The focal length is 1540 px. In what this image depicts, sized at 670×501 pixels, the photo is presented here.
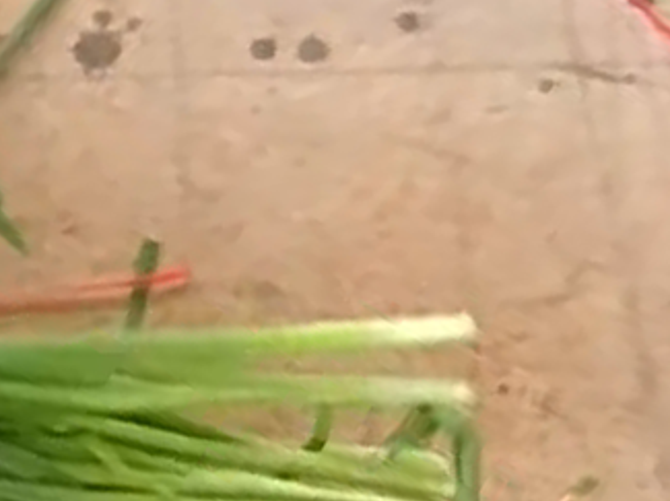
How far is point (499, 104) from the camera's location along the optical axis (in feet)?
1.947

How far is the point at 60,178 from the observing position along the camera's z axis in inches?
22.17

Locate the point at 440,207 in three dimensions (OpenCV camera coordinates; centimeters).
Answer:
(3.9, -1.6, 56.7)

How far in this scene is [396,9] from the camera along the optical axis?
616 millimetres

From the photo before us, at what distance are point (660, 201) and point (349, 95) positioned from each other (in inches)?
4.86

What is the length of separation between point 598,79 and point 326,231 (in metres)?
0.131

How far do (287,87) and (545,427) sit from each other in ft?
0.547

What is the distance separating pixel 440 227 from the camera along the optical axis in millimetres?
561

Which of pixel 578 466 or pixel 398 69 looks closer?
pixel 578 466

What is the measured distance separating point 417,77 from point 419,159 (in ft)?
0.129

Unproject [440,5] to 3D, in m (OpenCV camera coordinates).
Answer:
(0.042, -0.097, 0.618)

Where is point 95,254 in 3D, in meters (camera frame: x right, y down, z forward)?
(-0.084, 0.002, 0.542)

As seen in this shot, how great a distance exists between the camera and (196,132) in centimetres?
57.6

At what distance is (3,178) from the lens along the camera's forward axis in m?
0.562

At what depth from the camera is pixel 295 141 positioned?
22.59 inches

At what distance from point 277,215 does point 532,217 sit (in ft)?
0.310

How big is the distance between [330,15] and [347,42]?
0.015 metres

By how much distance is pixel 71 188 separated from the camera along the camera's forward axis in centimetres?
56.0

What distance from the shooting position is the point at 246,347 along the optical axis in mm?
333
